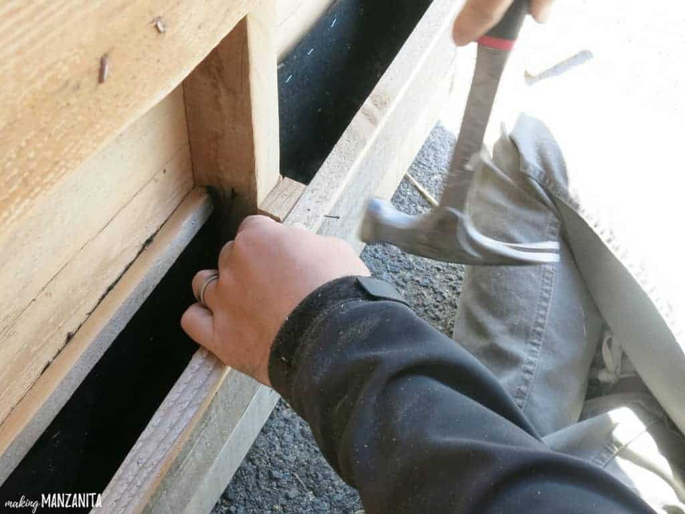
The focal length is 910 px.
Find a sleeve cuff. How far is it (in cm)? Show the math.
Position in the image: (314, 315)
Edges: (268, 363), (374, 278)
Size in pixels = sqrt((374 - 268)**2 + (363 - 278)**2) = 136 px
Actual size ~ 8.7 cm
Distance = focal length * actual size / size in pixels = 910 * 8.7 / 136 = 58.2 cm
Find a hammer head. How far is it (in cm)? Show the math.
Position in the image: (448, 237)
Edges: (363, 221), (558, 260)
Size in pixels = sqrt((558 - 363)**2 + (260 - 221)**2) = 199 px
Actual size ~ 15.5 cm
Distance = focal length * actual size / size in pixels = 910 * 15.5 / 199 = 70.9 cm
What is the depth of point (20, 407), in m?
0.606
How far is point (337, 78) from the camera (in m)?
0.885
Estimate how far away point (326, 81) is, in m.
0.872
